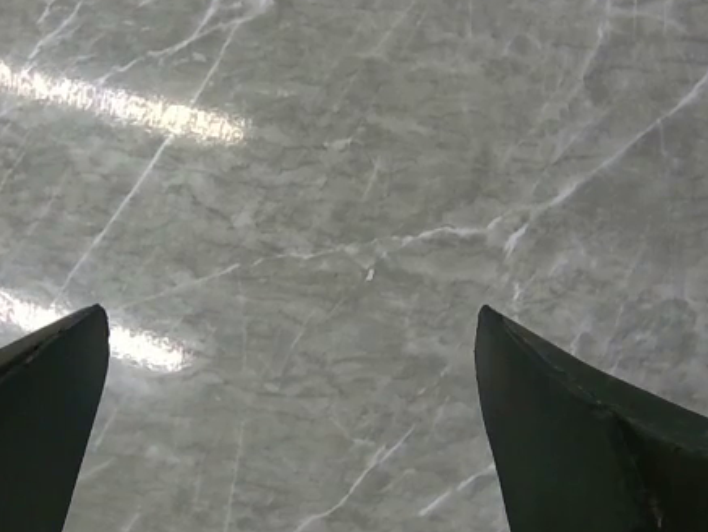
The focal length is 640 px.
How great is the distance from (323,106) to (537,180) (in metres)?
0.140

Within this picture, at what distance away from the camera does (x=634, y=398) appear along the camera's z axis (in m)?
0.096

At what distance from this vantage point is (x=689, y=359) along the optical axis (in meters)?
0.405

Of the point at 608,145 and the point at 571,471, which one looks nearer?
the point at 571,471

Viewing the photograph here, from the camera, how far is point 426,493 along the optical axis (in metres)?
0.414

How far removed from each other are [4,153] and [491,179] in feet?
1.036

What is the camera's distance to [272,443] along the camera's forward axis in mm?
413

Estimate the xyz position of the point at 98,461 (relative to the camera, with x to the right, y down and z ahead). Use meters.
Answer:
(-0.171, 0.130, 0.416)

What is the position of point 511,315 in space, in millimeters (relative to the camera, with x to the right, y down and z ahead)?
(97, 30, 404)

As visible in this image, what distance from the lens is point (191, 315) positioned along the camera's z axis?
0.407m

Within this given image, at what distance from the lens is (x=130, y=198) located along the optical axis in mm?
402

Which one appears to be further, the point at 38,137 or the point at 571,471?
the point at 38,137

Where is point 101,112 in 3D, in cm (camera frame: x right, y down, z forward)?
(-16.4, -9.9, 39.8)

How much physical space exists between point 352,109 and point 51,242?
0.215m

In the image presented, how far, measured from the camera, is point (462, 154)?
0.397m

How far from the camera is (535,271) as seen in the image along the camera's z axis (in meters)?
0.402

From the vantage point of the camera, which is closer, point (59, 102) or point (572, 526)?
point (572, 526)

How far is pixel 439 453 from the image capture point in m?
0.412

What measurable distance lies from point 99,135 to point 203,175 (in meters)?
0.074

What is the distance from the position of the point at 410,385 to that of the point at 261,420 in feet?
0.323

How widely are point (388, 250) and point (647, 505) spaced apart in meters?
0.329
